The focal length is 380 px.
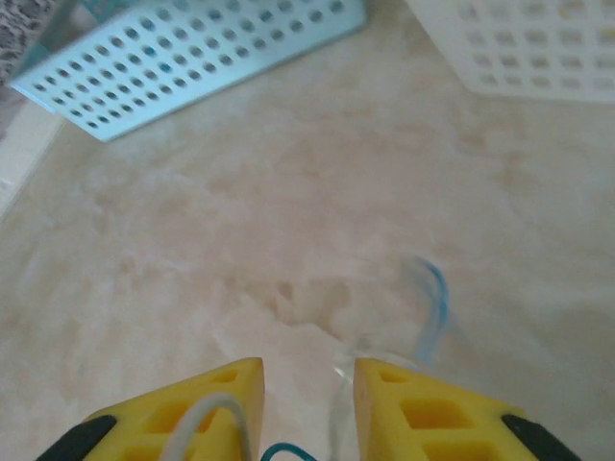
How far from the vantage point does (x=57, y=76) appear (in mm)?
287

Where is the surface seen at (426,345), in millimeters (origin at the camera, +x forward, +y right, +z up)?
(145, 46, -43)

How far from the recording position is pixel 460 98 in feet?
0.637

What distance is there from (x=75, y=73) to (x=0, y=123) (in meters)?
0.203

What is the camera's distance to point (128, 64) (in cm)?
27.9

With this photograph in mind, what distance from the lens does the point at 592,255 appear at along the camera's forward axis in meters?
0.134

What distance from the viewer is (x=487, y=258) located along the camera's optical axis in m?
0.150

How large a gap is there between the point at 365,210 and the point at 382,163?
0.029 m

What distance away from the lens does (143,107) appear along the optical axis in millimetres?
317

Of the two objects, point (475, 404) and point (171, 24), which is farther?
point (171, 24)

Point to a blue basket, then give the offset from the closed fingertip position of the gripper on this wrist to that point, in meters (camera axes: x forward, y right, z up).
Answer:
[193,67], offset (0.190, -0.087, 0.161)

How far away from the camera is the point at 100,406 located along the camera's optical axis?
206mm

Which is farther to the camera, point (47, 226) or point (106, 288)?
point (47, 226)

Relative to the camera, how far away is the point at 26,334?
0.886 feet

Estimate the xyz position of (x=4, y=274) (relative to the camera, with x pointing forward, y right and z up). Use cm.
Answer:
(32.9, -26.7, -3.5)

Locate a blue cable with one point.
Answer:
(437, 299)

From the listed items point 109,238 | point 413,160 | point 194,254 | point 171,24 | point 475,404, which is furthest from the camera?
point 109,238

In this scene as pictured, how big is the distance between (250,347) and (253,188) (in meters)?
0.098

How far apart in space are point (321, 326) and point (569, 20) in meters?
0.141
